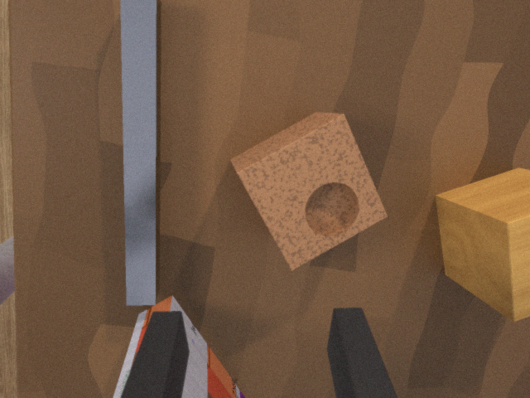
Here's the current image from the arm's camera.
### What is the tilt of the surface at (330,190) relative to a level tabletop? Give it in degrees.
0

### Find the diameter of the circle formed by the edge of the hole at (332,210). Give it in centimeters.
3.1

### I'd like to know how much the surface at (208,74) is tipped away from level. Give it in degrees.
0

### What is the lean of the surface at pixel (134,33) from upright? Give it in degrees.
90

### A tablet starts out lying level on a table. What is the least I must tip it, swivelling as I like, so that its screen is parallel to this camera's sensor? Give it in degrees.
18

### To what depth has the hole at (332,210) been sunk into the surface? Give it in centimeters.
0.9

